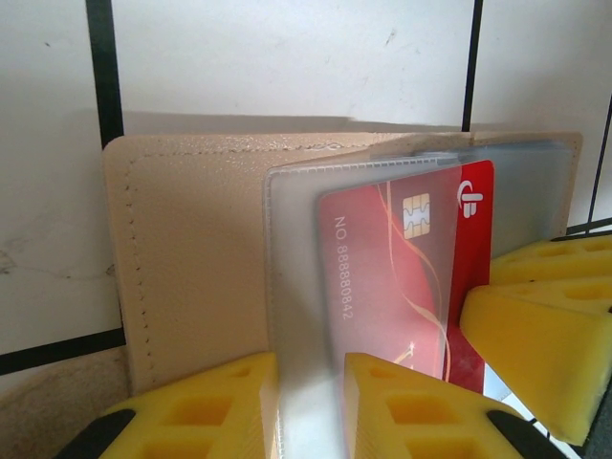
End effector frame, image vertical: up or down toward the holder seen at [192, 249]? -> up
Compute the lateral displacement of the holder seen at [192, 249] from the center of the fingertips. A rough figure will do. -> left: 24 millimeters
How far apart sideways are the gripper tips and the red credit card seen at [402, 269], and in what direction? A rough figure will do. -> right: 24 millimeters
What advance is still needed to bring the fingertips level with the red credit card seen at [402, 269]? A rough figure will do. -> 16 millimeters
in gripper frame, up/down to the red credit card seen at [402, 269]? A rough figure will do. -> up: 20 millimeters
